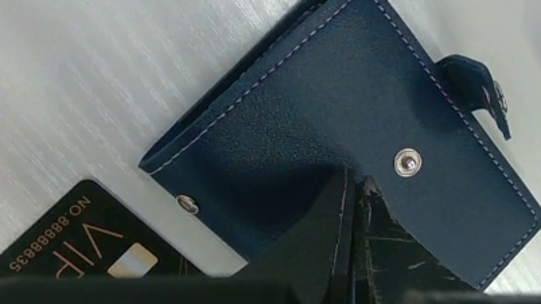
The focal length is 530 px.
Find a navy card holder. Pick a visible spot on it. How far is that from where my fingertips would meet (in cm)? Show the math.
Where the fingertips would meet: pixel (352, 189), depth: about 14.9 cm
Navy card holder: pixel (339, 88), depth: about 14.8 cm
Forward = object depth - fingertip depth = 14.8 - 14.9 = -0.1 cm
Right of the fingertips: about -0.3 cm
Down from the fingertips: about -2.9 cm
Straight-line distance = sqrt(forward^2 + right^2 + down^2) = sqrt((-0.1)^2 + (-0.3)^2 + (-2.9)^2) = 2.9 cm
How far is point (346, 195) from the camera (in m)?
0.123
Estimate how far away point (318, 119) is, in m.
0.146
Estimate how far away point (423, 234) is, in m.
0.165
